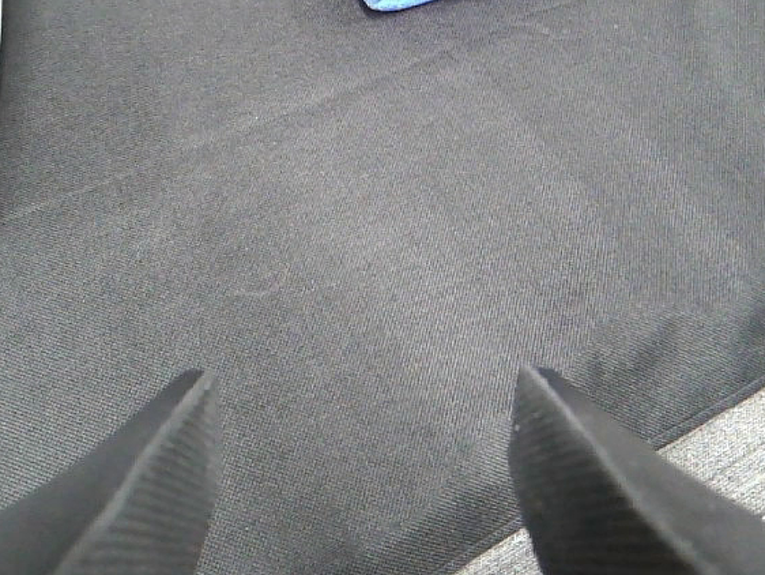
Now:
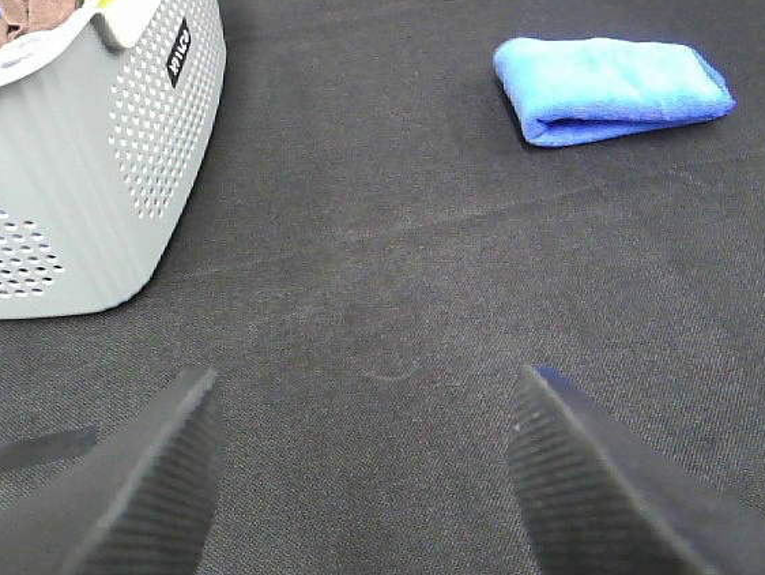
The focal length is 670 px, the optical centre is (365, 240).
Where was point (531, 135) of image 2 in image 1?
[372, 0]
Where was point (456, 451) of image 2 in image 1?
[340, 353]
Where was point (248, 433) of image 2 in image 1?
[115, 382]
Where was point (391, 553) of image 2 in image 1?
[289, 470]
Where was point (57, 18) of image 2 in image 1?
out of view
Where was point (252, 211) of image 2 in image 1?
[71, 130]
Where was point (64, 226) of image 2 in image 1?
out of view
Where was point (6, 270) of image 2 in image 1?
out of view
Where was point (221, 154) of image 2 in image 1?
[18, 65]
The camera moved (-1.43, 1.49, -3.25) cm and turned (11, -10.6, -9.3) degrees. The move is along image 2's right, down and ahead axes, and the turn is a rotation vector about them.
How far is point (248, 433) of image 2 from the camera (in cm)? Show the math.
In image 1: (115, 382)
Lens distortion: small
Without the rotation = (115, 382) rotated by (-11, 10.6, 9.3) degrees = (209, 478)
Parallax in y = 478 − 433 = 45 px
Pixels from centre = 478 − 240 = 238 px
Depth = (focal length × move down − pixels from centre × move ahead) / parallax = (670 × 1.49 − 238 × (-3.25)) / 45 = (998.3 − (-773.5)) / 45 = 1771.8 / 45 = 39.4 cm
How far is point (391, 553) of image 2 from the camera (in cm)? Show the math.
In image 1: (289, 470)
Lens distortion: small
Without the rotation = (289, 470) rotated by (-11, 10.6, 9.3) degrees = (362, 616)
Parallax in y = 616 − 553 = 63 px
Pixels from centre = 616 − 240 = 376 px
Depth = (focal length × move down − pixels from centre × move ahead) / parallax = (670 × 1.49 − 376 × (-3.25)) / 63 = (998.3 − (-1222)) / 63 = 2220.3 / 63 = 35.2 cm
